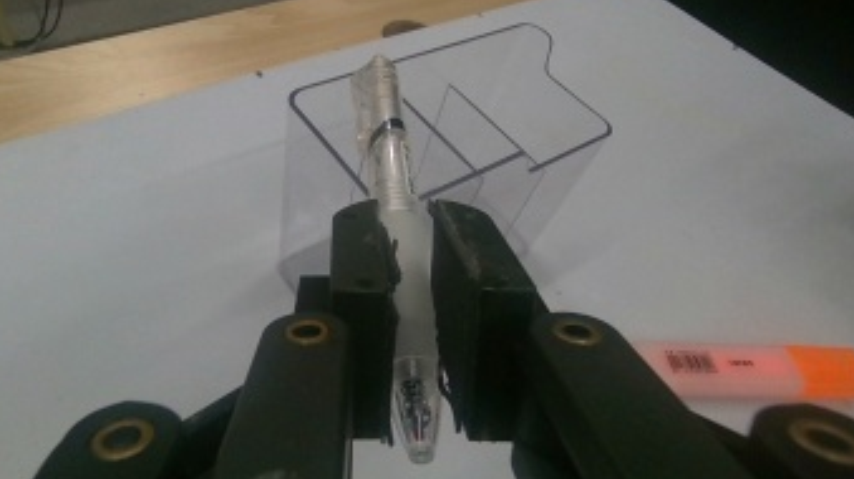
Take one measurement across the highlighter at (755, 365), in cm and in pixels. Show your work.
Actual span ≈ 2.4 cm
Edge pixels: (755, 396), (756, 345)
Span in the image = √((756 − 755)² + (396 − 345)²) = 51 px
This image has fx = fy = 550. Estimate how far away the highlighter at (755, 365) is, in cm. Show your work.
Distance from the camera = focal length × actual span / span in the image = 550 × 2.4 / 51 = 25.9 cm
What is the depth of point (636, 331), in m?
0.273
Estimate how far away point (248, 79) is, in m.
0.351
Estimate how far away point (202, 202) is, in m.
0.286
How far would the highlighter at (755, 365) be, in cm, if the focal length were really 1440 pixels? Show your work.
Distance from the camera = focal length × actual span / span in the image = 1440 × 2.4 / 51 = 67.8 cm
